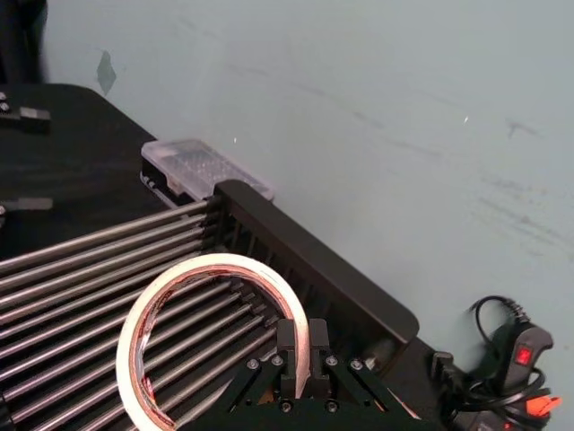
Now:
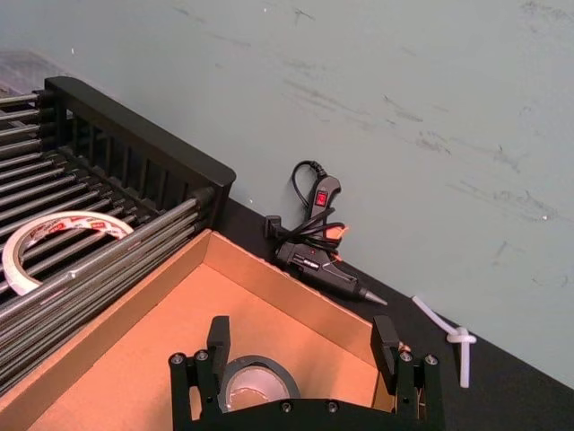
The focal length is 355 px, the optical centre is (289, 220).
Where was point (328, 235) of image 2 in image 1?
[530, 409]
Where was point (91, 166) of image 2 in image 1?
hidden
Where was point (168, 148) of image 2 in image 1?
[338, 279]
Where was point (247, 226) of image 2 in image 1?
[405, 357]
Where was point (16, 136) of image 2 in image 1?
[183, 240]
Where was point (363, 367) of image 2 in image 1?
out of view
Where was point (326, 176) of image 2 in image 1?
[529, 325]
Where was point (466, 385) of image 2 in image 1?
out of view
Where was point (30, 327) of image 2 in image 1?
out of view
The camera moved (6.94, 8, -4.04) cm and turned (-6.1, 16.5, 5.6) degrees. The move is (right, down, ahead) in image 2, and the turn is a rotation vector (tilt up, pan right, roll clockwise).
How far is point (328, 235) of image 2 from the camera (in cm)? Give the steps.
In image 1: (530, 409)
Lens distortion: small
With the camera's turn undone = (530, 409) rotated by (6.1, -16.5, -5.6) degrees = (408, 326)
Shift in y = 326 - 235 = 91 px
Pixels from centre = 326 - 220 = 106 px
Depth = (focal length * move down - pixels from centre * move ahead) / shift = (355 * 8 - 106 * (-4.04)) / 91 = (2840 - (-428.24)) / 91 = 3268.24 / 91 = 35.9 cm
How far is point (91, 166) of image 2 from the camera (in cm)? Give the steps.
In image 1: hidden, so can't triangulate
Depth: about 36.4 cm
